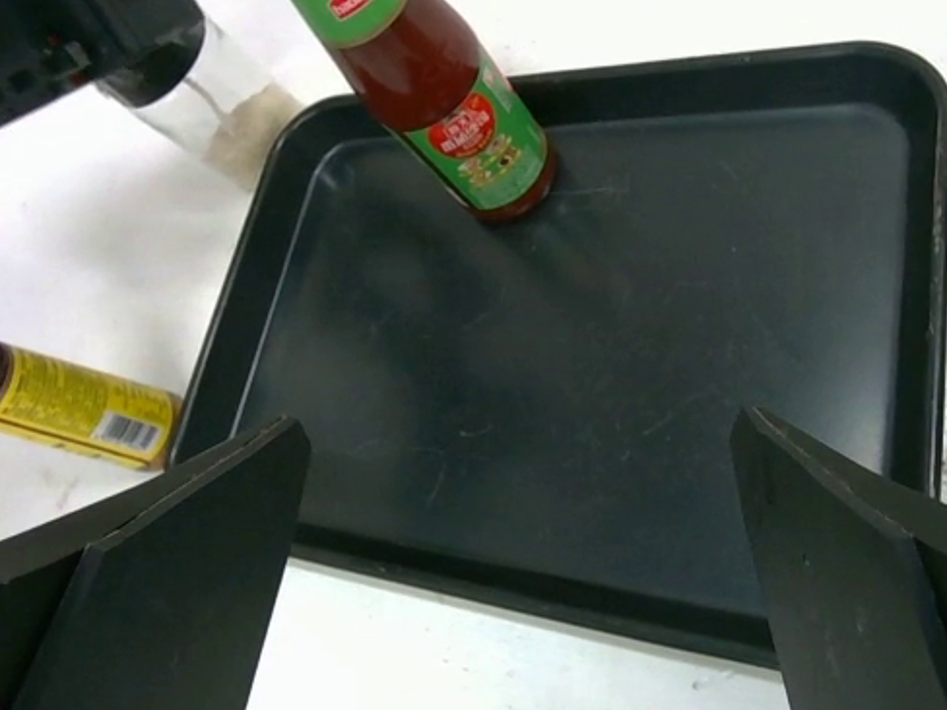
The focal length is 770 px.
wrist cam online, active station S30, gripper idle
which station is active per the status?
station S30
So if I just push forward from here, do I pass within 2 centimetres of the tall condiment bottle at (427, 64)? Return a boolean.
False
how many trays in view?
There is one tray.
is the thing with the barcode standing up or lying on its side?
lying on its side
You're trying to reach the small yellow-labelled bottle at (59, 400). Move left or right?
Left.
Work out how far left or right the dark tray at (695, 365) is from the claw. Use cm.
Right by 6.7 centimetres.
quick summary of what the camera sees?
A dark tray on a white surface with a red and green labelled bottle standing in it, a yellow container and a clear container off to the left, and gripper fingers at the bottom.
